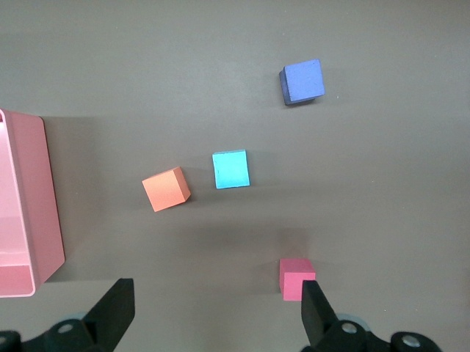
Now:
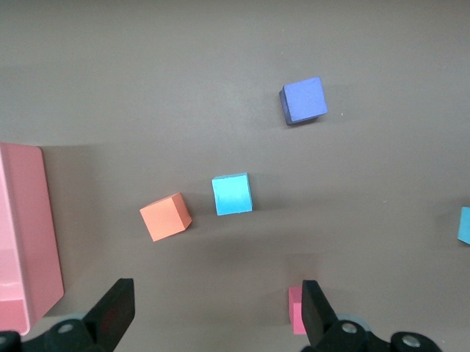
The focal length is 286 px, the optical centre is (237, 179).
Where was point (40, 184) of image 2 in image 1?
[42, 154]
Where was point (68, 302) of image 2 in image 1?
[69, 269]
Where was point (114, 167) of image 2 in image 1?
[115, 140]
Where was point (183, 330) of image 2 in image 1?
[179, 297]
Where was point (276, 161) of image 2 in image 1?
[273, 140]
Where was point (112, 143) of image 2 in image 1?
[114, 116]
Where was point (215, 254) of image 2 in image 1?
[212, 227]
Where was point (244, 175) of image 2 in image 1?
[242, 152]
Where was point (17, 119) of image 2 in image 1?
[17, 88]
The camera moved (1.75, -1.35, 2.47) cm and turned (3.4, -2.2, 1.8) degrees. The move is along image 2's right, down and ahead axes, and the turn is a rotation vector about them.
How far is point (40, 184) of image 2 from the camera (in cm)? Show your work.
In image 1: (42, 154)
Lens distortion: small
Without the rotation = (42, 154) rotated by (-3.4, 2.2, -1.8) degrees = (58, 177)
Parallax in x = 58 - 40 = 18 px
Pixels from centre = 58 - 237 = -179 px
Depth = (focal length × move right - pixels from centre × move ahead) / parallax = (286 × 1.75 - (-179) × 2.47) / 18 = (500.5 - (-442.13)) / 18 = 942.63 / 18 = 52.4 cm
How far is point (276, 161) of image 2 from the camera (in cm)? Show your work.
In image 1: (273, 140)
Lens distortion: small
Without the rotation = (273, 140) rotated by (-3.4, 2.2, -1.8) degrees = (283, 156)
Parallax in x = 283 - 276 = 7 px, too small to triangulate
Estimated depth ≈ 52.0 cm
